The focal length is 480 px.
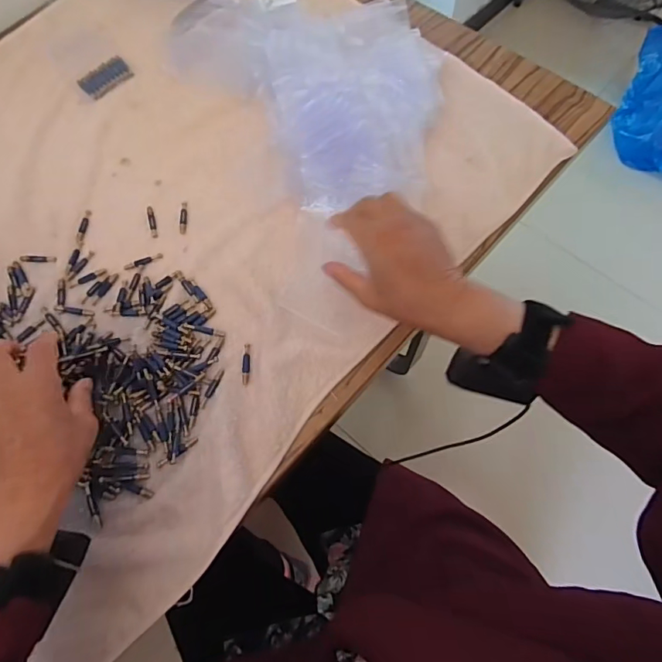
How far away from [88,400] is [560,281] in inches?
53.68

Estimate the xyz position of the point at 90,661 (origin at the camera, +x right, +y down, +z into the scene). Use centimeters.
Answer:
(-18.6, 25.5, 37.0)

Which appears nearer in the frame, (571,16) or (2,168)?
(2,168)

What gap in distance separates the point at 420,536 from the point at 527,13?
2.01 m

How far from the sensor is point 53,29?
25.18 inches

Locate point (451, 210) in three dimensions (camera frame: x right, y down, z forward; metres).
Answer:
(0.125, -0.125, 0.501)

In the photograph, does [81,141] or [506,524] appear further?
[506,524]

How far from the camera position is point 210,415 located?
1.420 feet

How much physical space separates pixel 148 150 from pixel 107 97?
0.347 feet

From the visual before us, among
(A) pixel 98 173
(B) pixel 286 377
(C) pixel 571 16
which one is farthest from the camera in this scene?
(C) pixel 571 16

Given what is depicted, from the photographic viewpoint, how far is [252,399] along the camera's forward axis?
1.449 feet

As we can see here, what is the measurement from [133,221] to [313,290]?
0.22 meters

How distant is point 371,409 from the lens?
45.91 inches

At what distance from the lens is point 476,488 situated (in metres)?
1.32

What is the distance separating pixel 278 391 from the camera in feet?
1.43

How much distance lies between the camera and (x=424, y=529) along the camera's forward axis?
1.785 ft

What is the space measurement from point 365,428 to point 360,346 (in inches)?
29.39

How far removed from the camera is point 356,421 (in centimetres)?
116.1

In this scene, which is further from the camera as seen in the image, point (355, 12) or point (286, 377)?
point (355, 12)

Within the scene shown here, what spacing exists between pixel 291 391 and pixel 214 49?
0.44m

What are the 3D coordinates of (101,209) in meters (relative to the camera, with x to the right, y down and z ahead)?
(-0.254, -0.135, 0.532)

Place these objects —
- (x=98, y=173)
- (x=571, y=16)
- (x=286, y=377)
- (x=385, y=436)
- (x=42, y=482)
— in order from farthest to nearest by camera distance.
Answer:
(x=571, y=16), (x=385, y=436), (x=98, y=173), (x=286, y=377), (x=42, y=482)

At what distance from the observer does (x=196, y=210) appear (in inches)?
20.73
